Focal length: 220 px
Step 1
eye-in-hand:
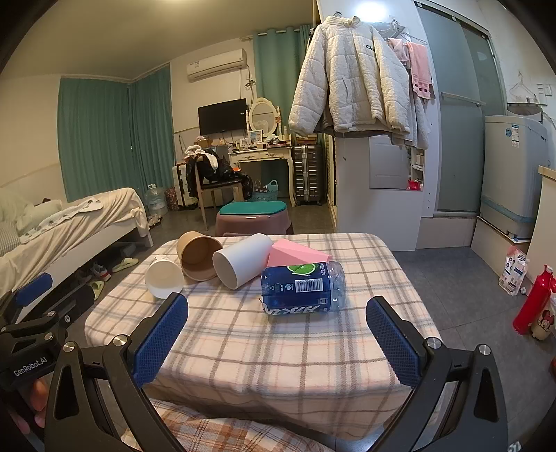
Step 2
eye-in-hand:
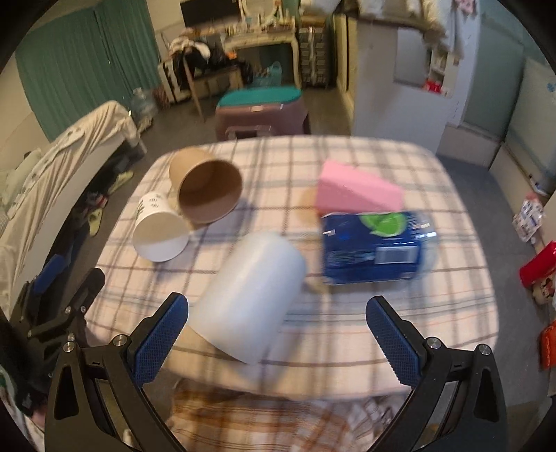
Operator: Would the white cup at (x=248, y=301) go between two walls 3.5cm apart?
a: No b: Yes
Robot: a
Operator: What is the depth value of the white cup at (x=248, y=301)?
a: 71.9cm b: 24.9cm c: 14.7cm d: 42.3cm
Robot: c
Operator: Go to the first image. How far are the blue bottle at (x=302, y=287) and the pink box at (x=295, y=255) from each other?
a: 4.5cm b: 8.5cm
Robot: b
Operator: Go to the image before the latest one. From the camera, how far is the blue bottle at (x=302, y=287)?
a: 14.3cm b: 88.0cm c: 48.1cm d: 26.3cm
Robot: d
